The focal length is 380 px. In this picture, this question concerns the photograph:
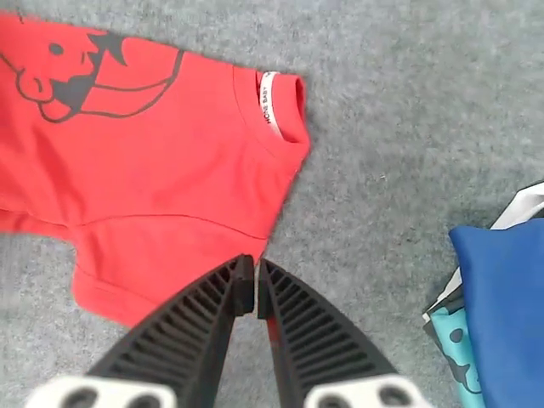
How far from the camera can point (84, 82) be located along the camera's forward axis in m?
0.271

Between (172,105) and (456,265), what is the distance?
0.247m

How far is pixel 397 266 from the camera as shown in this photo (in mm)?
298

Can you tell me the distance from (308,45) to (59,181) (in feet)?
0.666

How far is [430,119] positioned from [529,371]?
7.37 inches

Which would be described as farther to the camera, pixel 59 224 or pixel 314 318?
pixel 59 224

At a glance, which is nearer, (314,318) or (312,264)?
(314,318)

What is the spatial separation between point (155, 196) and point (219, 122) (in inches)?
2.69

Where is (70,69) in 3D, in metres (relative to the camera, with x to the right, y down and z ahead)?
(-0.147, -0.095, 0.270)

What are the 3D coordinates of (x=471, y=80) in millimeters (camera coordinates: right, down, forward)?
(151, -98, 305)

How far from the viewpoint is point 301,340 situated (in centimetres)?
9.2

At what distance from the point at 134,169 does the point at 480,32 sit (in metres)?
0.287

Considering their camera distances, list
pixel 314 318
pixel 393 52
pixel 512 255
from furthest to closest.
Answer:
1. pixel 393 52
2. pixel 512 255
3. pixel 314 318

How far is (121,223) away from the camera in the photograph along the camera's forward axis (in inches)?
10.50

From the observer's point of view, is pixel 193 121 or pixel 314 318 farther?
pixel 193 121

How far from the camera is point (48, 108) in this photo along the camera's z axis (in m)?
0.267

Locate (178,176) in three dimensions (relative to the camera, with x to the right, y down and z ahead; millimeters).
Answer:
(-72, -20, 269)

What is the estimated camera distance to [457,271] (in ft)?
0.990

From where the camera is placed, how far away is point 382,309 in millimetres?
297

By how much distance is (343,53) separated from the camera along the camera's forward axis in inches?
11.57

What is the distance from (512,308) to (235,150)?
212mm

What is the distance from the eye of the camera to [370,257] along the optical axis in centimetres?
29.6

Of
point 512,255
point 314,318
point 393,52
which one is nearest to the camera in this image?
point 314,318
